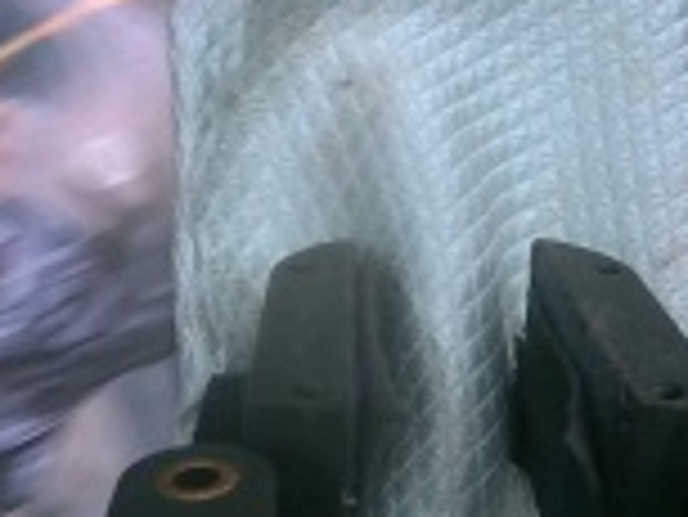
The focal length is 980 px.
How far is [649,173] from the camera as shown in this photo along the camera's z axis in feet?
0.358

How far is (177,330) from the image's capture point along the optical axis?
0.113 m

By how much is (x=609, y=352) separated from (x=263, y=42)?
56 millimetres

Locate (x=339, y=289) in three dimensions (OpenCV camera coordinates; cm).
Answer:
(0.0, 0.3, 8.9)

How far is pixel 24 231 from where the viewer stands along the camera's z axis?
0.122 metres

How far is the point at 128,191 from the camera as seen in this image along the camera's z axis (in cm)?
12.4

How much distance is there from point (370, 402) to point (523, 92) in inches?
1.75

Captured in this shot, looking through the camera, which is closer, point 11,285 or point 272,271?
point 272,271

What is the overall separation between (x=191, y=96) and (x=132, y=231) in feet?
0.061

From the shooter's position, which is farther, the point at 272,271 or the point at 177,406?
the point at 177,406

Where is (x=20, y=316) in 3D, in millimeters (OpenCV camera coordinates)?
(-39, 7, 118)

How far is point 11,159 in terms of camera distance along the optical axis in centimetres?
12.5

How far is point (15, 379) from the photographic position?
115 mm

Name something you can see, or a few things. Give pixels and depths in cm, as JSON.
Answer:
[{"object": "white wipe", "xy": [460, 56], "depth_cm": 10.8}]

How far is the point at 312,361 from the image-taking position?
7.8 cm

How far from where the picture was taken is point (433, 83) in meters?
0.105

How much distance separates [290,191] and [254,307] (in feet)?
0.044

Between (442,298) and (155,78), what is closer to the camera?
(442,298)
